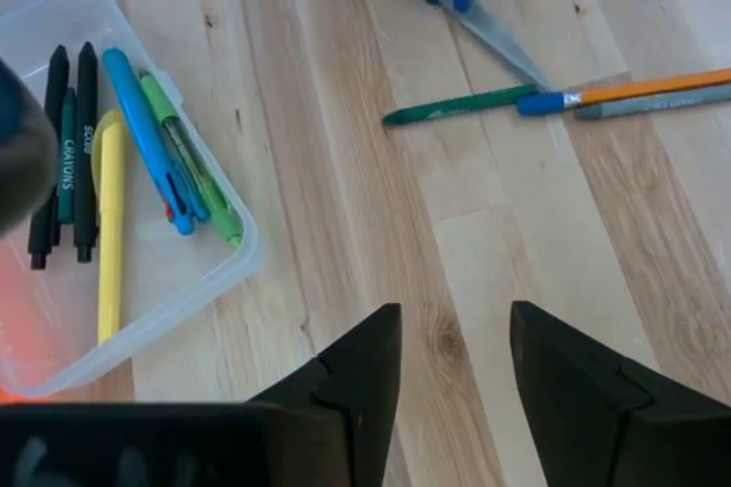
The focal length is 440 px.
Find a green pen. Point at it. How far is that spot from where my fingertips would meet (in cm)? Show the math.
Where the fingertips would meet: pixel (459, 324), depth ≈ 11.0 cm
Green pen: pixel (456, 104), depth ≈ 25.3 cm
Ahead = object depth - fingertip depth = 25.3 - 11.0 = 14.3 cm
Right of the fingertips ≈ 1.2 cm
Down from the fingertips ≈ -10.2 cm
Distance = sqrt(ahead^2 + right^2 + down^2) = sqrt(14.3^2 + 1.2^2 + (-10.2)^2) = 17.6 cm
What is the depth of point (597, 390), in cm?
6.4
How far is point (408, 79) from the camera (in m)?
0.260
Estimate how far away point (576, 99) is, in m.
0.241
